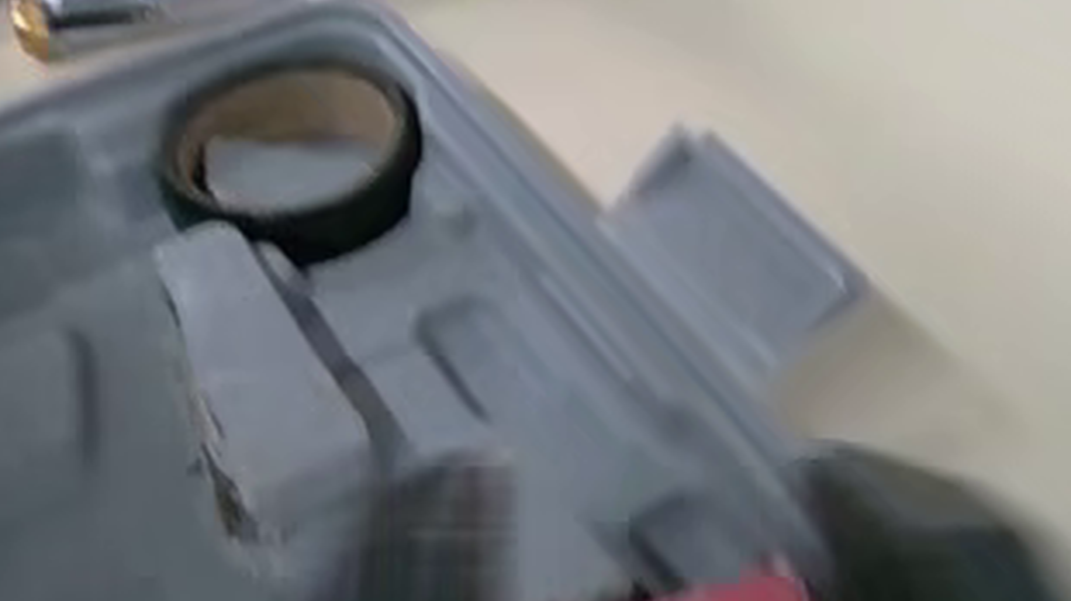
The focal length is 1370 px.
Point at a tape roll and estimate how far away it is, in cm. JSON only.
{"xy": [336, 101], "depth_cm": 23.4}
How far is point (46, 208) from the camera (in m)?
0.226
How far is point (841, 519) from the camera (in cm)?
8.3
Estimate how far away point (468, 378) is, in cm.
19.5
